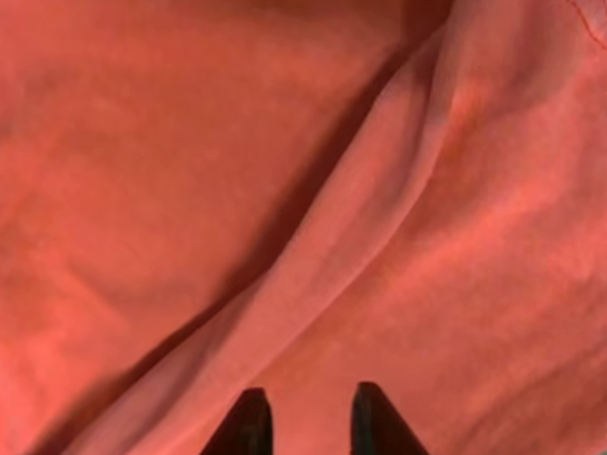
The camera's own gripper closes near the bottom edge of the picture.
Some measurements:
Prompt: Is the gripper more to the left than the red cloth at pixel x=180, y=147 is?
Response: No

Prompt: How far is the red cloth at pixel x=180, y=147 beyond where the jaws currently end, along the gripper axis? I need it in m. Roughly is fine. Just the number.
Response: 0.11

